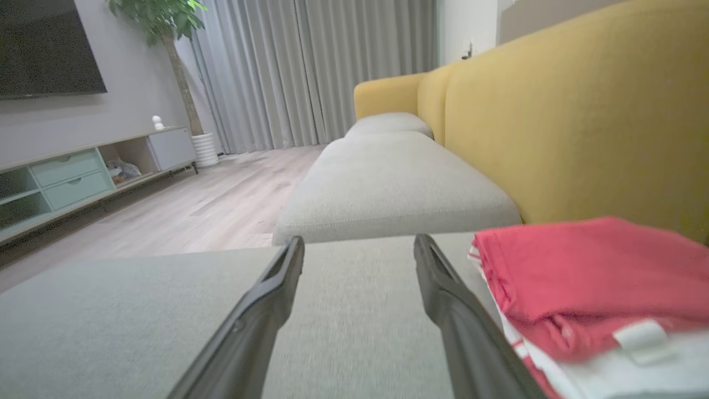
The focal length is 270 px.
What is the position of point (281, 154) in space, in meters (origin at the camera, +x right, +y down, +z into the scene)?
(-0.899, -0.814, 3.324)

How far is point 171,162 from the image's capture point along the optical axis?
2536 mm

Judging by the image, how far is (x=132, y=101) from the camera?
96.59 inches

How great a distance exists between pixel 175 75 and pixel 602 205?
12.523ft

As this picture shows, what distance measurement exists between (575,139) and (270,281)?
0.56 meters

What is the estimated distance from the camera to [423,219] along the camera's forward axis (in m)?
0.57

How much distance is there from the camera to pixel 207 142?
3078mm

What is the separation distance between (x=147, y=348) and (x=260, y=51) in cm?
388.9

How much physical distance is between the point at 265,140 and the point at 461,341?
4063mm

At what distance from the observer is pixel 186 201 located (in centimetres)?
202.6

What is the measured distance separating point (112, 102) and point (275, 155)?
1552 millimetres

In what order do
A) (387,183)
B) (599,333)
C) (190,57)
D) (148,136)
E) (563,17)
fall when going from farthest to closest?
1. (190,57)
2. (148,136)
3. (563,17)
4. (387,183)
5. (599,333)

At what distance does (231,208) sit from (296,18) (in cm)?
264.4

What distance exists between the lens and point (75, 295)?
36.4 centimetres

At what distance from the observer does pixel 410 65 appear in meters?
3.21

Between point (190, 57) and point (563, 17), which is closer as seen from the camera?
point (563, 17)

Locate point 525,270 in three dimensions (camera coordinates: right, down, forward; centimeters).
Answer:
(13.7, 3.9, 21.6)

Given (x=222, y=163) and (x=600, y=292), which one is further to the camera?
(x=222, y=163)

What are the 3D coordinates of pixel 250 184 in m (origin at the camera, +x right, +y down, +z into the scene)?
(-0.863, -0.309, 2.257)

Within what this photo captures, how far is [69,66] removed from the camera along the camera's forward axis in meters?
1.88

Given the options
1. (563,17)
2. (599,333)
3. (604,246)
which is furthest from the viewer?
(563,17)

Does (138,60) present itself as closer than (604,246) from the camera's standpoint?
No

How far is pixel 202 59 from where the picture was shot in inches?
133.60
